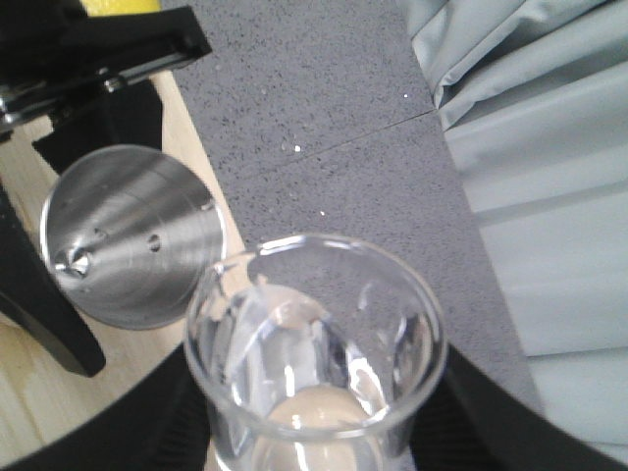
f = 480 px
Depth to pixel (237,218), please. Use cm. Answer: 34.5
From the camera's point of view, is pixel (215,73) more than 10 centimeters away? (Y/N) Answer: Y
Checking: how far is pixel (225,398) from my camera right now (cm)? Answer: 8.1
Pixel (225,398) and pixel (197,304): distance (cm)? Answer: 2.3
